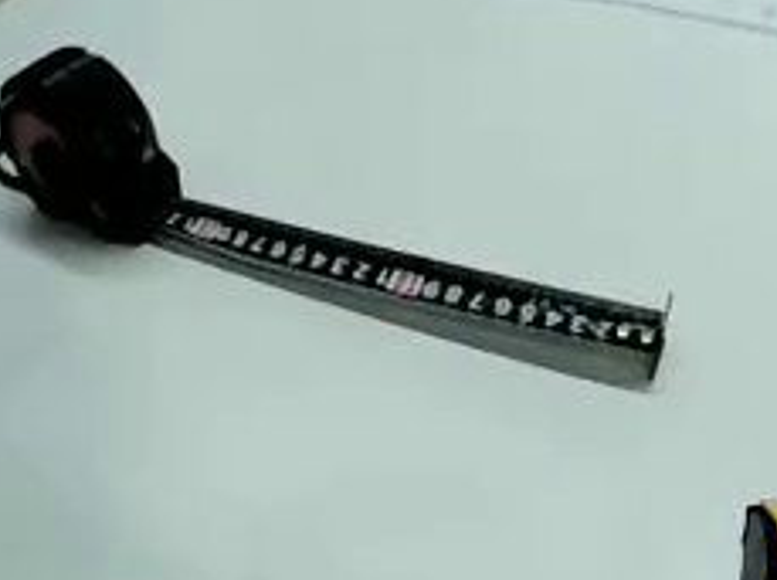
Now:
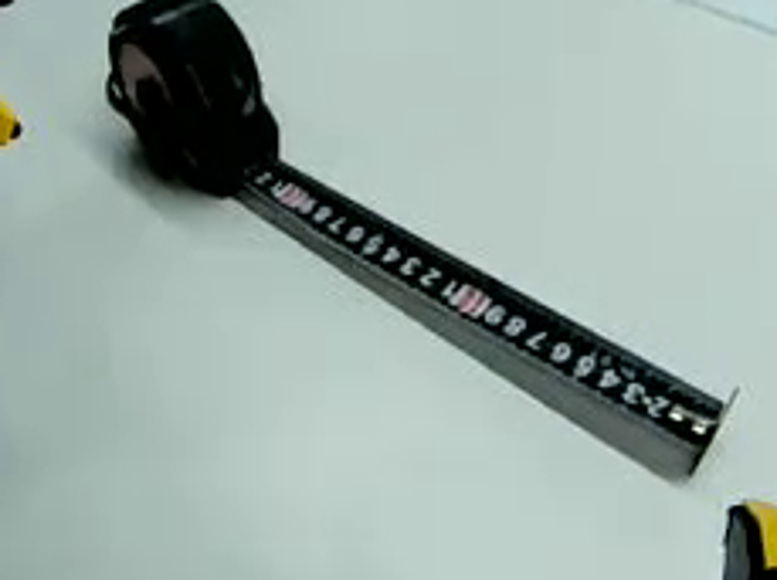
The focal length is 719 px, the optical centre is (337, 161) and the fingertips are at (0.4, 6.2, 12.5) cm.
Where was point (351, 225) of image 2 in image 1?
[272, 242]
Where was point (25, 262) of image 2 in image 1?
out of view
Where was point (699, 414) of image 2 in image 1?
[643, 326]
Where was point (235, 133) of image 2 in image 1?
[140, 180]
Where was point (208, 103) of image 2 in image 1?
[110, 152]
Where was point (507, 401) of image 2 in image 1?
[460, 361]
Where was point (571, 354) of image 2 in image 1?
[512, 305]
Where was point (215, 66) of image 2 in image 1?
[111, 116]
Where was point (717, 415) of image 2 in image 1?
[659, 323]
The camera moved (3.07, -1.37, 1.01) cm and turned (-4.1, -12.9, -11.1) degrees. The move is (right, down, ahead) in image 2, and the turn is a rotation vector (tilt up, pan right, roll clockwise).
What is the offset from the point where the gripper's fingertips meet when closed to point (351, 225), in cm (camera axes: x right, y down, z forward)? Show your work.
Match in image 1: (272, 242)
Lens distortion: small
Corrected for the turn = (272, 242) rotated by (4.1, 12.9, 11.1) degrees = (424, 192)
Shift in x = 424 - 351 = 73 px
Pixels from centre = 424 - 337 = 87 px
Depth = (focal length · move right - pixels from centre · move ahead) / shift = (719 · 3.07 - 87 · 1.01) / 73 = (2207.33 - 87.87) / 73 = 2119.46 / 73 = 29.0 cm
Right of the camera = (x - centre x) · depth / focal length = (351 - 337) · 29.0 / 719 = 0.6 cm
Down from the camera = (y - centre y) · depth / focal length = (225 - 161) · 29.0 / 719 = 2.6 cm
From the fingertips = (right, down, depth) - fingertips = (0.6, 2.6, 29.0) - (0.4, 6.2, 12.5) = (0.2, -3.6, 16.5) cm
Would closing now pinch that exact spot? no
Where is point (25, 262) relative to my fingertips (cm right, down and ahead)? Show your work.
Match in image 1: out of view, so can't triangulate
Depth ≈ 30.9 cm
Right of the camera ≈ -14.4 cm
Down from the camera ≈ 4.7 cm
From the fingertips = (right, down, depth) - fingertips = (-14.4, 4.7, 30.9) - (0.4, 6.2, 12.5) = (-14.8, -1.5, 18.4) cm
Would closing now pinch that exact spot? no
